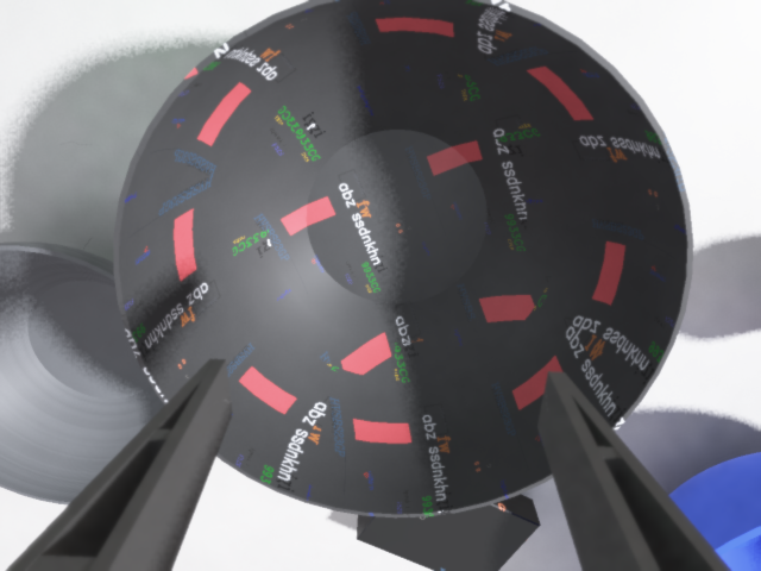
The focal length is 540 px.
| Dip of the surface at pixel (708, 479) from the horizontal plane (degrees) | 55 degrees |
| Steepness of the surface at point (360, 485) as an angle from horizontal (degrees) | 86 degrees |
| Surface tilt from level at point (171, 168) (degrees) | 78 degrees |
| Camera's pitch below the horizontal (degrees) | 66 degrees |
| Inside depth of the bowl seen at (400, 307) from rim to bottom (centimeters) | 9.0 cm |
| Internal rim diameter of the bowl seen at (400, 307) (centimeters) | 17.6 cm |
